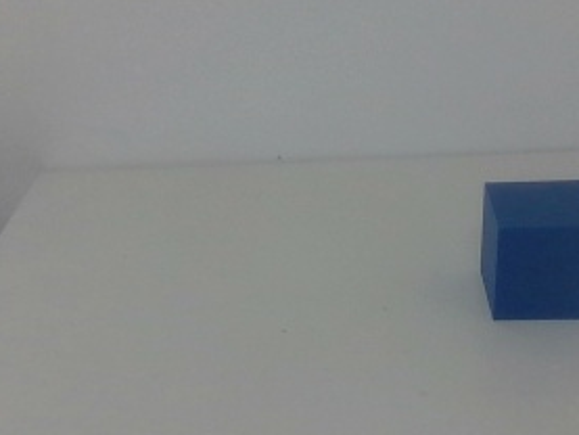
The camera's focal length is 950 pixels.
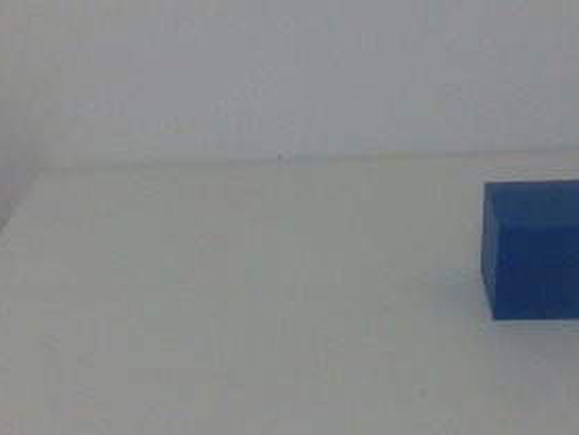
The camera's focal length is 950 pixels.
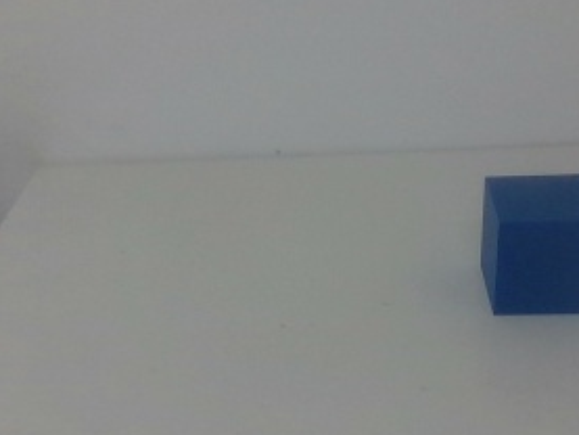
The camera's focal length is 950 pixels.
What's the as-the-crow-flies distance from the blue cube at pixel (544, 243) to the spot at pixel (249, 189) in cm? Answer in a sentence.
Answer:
From the blue cube at pixel (544, 243) to the spot at pixel (249, 189) it is 22.6 centimeters.
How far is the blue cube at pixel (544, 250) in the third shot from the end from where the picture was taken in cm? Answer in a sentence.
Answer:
The blue cube at pixel (544, 250) in the third shot from the end lies at roughly 44.2 centimeters from the camera.
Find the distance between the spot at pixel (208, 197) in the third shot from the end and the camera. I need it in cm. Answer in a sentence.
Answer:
Looking through the camera, the spot at pixel (208, 197) in the third shot from the end is about 61.5 centimeters away.
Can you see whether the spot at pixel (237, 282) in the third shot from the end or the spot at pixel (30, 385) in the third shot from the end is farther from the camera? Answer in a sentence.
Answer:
Of the two, the spot at pixel (237, 282) in the third shot from the end and the spot at pixel (30, 385) in the third shot from the end, the farther is the spot at pixel (237, 282) in the third shot from the end.
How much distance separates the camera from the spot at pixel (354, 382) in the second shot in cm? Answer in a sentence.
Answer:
The estimated depth of the spot at pixel (354, 382) in the second shot from the camera is 42.2 centimeters.
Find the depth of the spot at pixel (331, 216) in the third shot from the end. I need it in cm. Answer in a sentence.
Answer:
The z-distance from the camera to the spot at pixel (331, 216) in the third shot from the end is 57.7 centimeters.
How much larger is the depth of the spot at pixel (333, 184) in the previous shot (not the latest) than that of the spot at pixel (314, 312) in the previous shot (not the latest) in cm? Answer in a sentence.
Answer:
The range offset of the spot at pixel (333, 184) in the previous shot (not the latest) beyond the spot at pixel (314, 312) in the previous shot (not the latest) is 14.2 centimeters.
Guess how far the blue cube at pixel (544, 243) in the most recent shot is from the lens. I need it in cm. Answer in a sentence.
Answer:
The blue cube at pixel (544, 243) in the most recent shot is at a depth of 44.2 centimeters.
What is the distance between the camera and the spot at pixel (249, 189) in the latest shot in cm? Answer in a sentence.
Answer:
The picture puts the spot at pixel (249, 189) in the latest shot at a depth of 61.3 centimeters.
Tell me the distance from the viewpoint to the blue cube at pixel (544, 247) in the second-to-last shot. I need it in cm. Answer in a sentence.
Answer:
The blue cube at pixel (544, 247) in the second-to-last shot is at a depth of 44.2 centimeters.
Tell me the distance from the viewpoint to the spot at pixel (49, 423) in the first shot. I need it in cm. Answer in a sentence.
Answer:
Measured from the camera, the spot at pixel (49, 423) in the first shot is 41.0 centimeters away.
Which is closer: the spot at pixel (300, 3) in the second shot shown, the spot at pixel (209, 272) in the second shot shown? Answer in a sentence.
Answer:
Between the spot at pixel (300, 3) in the second shot shown and the spot at pixel (209, 272) in the second shot shown, the one more in the foreground is the spot at pixel (209, 272) in the second shot shown.
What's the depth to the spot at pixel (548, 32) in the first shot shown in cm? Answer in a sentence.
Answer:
Looking through the camera, the spot at pixel (548, 32) in the first shot shown is about 60.5 centimeters away.
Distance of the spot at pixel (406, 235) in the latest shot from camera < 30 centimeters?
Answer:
no
